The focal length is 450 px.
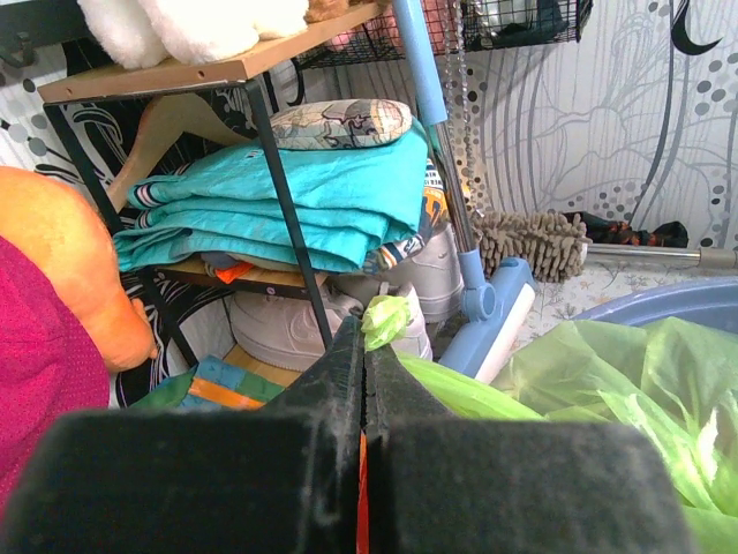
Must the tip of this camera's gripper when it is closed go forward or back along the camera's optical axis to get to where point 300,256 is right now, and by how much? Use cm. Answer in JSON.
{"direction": "forward", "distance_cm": 18.3}

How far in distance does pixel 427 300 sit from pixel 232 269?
0.764 ft

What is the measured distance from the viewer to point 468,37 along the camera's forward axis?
49.3 cm

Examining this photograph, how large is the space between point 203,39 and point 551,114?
554 millimetres

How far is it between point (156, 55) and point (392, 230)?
0.673ft

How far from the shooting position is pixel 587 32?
580 millimetres

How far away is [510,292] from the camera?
21.13 inches

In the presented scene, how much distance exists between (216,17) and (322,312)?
21.7cm

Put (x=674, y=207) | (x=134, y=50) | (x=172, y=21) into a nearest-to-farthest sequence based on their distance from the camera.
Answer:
(x=172, y=21) < (x=134, y=50) < (x=674, y=207)

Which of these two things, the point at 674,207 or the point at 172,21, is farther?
the point at 674,207

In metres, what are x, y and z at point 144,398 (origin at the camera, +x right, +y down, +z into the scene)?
(-0.224, 0.115, 0.447)

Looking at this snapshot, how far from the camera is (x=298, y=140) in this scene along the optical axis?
1.415 feet

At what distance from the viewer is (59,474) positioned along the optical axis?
0.032 meters

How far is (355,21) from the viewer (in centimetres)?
37.6

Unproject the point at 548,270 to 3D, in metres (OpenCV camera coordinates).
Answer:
(0.249, -0.018, 0.617)

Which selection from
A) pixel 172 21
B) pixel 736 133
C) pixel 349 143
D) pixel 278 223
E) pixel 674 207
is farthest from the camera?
pixel 674 207

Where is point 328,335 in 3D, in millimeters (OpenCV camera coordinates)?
(-34, 43, 382)

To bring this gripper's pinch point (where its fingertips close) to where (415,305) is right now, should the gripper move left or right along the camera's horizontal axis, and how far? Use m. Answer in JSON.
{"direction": "right", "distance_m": 0.049}

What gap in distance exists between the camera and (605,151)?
2.162 feet

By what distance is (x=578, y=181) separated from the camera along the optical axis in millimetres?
703

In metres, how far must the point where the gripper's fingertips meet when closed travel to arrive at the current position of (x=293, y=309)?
0.351

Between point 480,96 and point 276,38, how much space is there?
465 millimetres

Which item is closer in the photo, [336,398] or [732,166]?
[336,398]

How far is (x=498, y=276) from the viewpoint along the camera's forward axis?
1.824 feet

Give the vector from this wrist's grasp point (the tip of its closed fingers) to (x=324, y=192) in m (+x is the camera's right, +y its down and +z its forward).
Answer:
(-0.032, -0.088, 0.204)

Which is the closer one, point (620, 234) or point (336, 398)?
point (336, 398)

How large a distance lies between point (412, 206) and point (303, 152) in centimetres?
12.9
